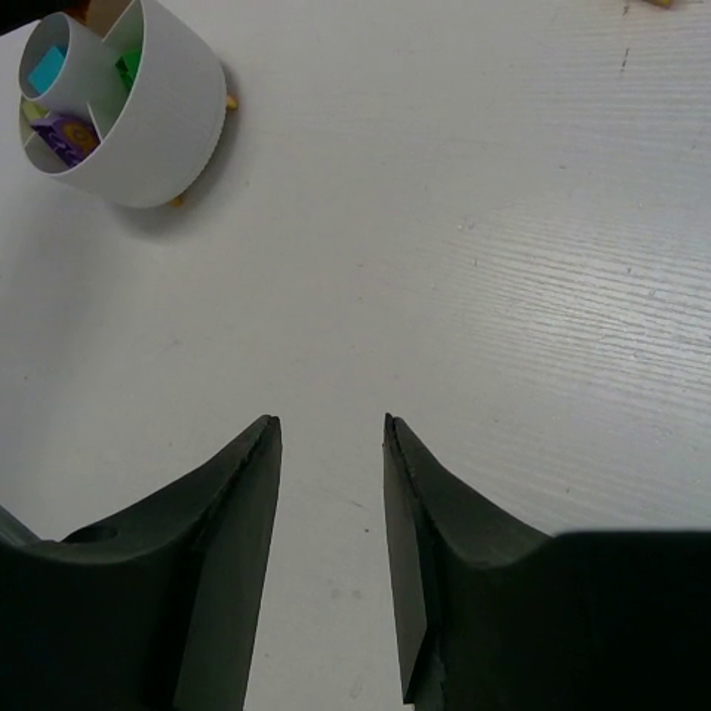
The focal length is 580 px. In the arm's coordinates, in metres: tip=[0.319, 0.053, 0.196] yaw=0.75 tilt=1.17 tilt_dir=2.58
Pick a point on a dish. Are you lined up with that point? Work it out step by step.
Dish: pixel (156, 126)
Where the gripper would land if lowered straight down: (526, 458)
Offset right in the image: about -0.217 m
Offset up in the image: about 0.224 m
Image right, in the arm's axes = (cos(yaw), sin(yaw)) = (cos(0.75), sin(0.75)) = (0.732, 0.682)
Image up, in the arm's axes = (-sin(yaw), cos(yaw)) = (-0.682, 0.732)
Move = offset right * image right + offset up * image up = -0.217 * (0.732, 0.682) + 0.224 * (-0.682, 0.732) = (-0.312, 0.016) m
New position = tip + move = (0.319, 0.053) + (-0.312, 0.016) = (0.007, 0.069) m
Length of the move = sqrt((-0.312)^2 + 0.016^2) = 0.312 m
Lined up (within 0.02 m)? 0.312 >= 0.02, so no
